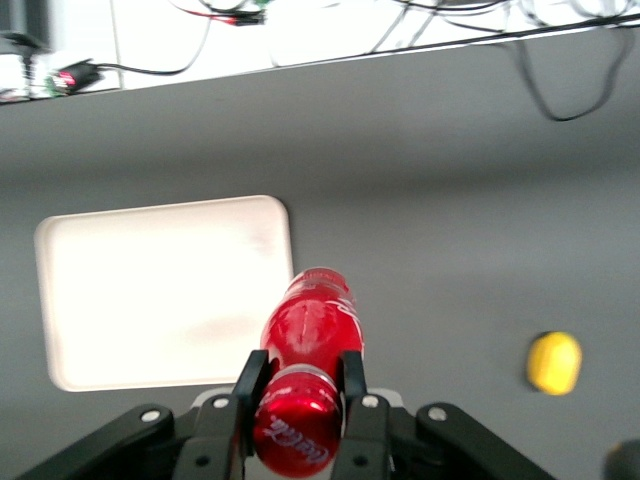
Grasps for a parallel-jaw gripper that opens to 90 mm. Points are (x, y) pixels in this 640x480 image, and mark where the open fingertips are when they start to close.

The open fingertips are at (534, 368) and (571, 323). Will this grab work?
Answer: No

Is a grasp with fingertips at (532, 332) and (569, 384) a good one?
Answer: Yes

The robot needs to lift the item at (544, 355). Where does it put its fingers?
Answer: [[532, 387], [552, 325]]

